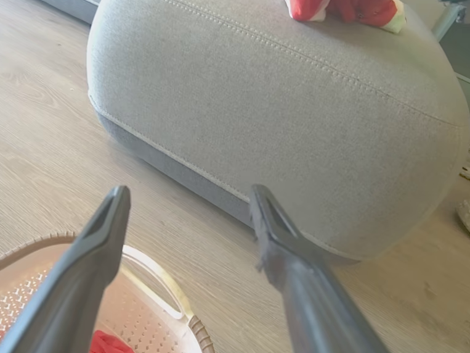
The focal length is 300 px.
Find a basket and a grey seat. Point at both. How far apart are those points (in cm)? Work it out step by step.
Basket: pixel (176, 289), depth ~ 28.2 cm
Grey seat: pixel (268, 99), depth ~ 38.7 cm
Difference in the image plane ~ 22.7 cm
Depth difference = 38.7 - 28.2 = 10.5 cm
Straight-line distance = sqrt(difference in the image plane**2 + depth difference**2) = sqrt(22.7**2 + 10.5**2) = 25.0 cm
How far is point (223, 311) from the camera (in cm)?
45.1
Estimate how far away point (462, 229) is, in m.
0.767
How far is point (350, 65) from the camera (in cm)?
35.8
